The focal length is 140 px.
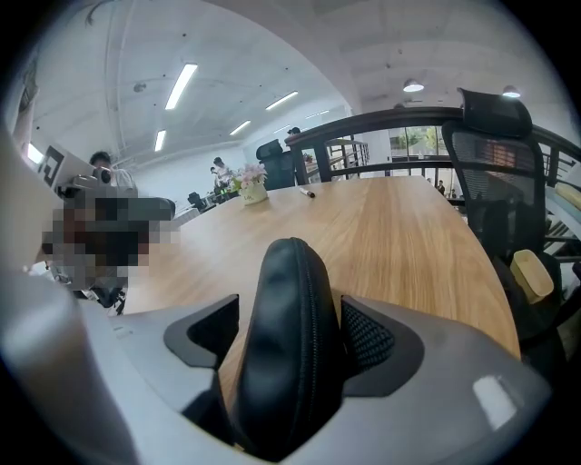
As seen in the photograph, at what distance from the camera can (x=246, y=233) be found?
1.076 feet

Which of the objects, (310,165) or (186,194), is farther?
(186,194)

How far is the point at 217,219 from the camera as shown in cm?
56.7

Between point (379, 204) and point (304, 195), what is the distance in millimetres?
273

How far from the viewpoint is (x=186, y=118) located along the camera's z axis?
9.474ft

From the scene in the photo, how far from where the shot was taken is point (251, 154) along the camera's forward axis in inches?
205.88

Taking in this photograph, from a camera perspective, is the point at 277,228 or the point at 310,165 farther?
the point at 310,165

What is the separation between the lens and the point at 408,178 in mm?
370

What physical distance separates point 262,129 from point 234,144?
166.2 cm

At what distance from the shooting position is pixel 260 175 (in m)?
0.544

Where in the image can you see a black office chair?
(495, 164)

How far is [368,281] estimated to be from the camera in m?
0.125

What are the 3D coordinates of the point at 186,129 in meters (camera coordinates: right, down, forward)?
(-3.597, -3.461, 3.399)

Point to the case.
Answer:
[288, 346]

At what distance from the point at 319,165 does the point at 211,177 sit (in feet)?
18.678

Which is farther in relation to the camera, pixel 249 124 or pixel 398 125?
pixel 249 124

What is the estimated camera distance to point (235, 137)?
5243 millimetres

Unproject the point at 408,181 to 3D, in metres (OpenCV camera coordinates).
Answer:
(0.381, -0.157, 0.349)

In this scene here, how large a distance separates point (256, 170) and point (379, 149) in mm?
6450
